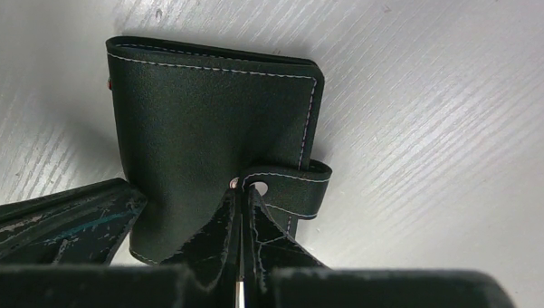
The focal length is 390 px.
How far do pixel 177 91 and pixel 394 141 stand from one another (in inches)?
3.31

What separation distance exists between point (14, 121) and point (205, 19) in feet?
0.326

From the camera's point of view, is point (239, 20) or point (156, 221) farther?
point (156, 221)

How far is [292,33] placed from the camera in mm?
134

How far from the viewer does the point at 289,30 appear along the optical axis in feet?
0.439

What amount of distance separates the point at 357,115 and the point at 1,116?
0.493ft

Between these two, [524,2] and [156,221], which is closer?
[524,2]

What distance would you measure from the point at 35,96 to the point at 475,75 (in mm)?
168

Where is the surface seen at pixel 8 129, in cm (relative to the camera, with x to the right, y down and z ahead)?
(-11.7, -1.1, 16.5)

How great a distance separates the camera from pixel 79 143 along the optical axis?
166mm

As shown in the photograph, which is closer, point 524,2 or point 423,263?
point 524,2

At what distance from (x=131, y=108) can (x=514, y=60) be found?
0.133m

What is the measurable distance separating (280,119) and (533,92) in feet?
0.288

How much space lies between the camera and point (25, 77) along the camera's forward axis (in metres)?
0.150

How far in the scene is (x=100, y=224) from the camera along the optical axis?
147mm

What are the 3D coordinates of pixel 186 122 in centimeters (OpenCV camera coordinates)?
(-3.1, -1.2, 14.2)

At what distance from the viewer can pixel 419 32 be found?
0.431ft

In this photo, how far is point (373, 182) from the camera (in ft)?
0.544

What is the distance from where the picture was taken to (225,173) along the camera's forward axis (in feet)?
0.506

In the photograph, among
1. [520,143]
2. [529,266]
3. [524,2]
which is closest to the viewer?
[524,2]

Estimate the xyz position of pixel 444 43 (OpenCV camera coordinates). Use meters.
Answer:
(0.057, -0.037, 0.133)

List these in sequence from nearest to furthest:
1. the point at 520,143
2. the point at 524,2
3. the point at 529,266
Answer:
the point at 524,2, the point at 520,143, the point at 529,266

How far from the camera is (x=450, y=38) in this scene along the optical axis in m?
0.132
